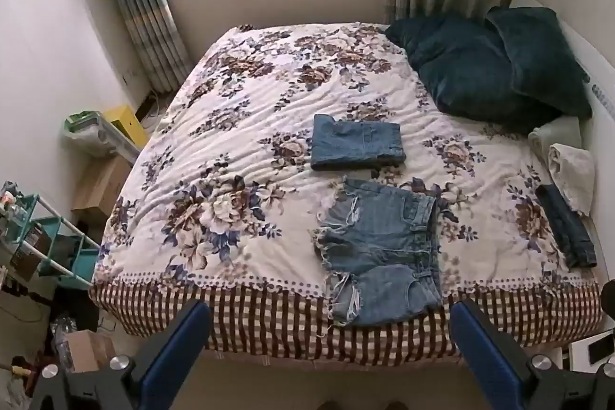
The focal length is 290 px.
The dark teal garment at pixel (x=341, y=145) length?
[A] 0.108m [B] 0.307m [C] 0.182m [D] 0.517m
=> [B] 0.307m
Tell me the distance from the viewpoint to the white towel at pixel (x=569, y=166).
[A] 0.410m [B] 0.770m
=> [B] 0.770m
